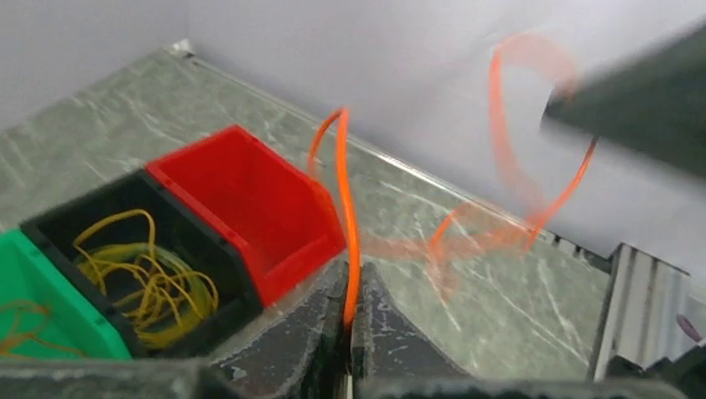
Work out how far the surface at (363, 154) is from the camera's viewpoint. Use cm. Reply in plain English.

The depth of the surface at (363, 154) is 75.8cm.

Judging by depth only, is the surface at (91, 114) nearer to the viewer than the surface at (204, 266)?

No.

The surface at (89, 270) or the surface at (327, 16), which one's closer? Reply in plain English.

Weighing the surface at (327, 16) against the surface at (89, 270) for camera distance, the nearer is the surface at (89, 270).

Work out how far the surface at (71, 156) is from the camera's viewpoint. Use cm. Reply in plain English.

The surface at (71, 156) has a depth from the camera of 65.5cm.

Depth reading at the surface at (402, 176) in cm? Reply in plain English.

Relative to the camera, the surface at (402, 176) sits at a depth of 74.1cm.

